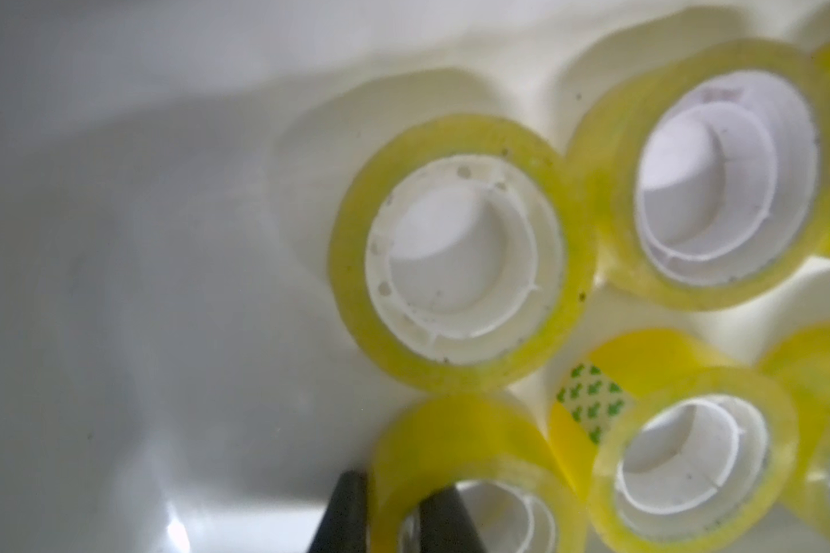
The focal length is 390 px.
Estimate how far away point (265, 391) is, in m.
0.09
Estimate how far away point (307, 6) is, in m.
0.07
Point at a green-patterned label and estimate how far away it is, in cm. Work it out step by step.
Location: (593, 398)
Edge pixels: (566, 379), (612, 419)
Size in the image = sqrt((612 - 566)^2 + (419 - 379)^2) = 61 px
Real size: about 1.3 cm
Depth = focal length * real size / size in the image = 390 * 1.3 / 61 = 8.3 cm
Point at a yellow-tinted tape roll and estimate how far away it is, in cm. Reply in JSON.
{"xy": [677, 503], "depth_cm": 8.9}
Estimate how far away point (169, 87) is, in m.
0.07
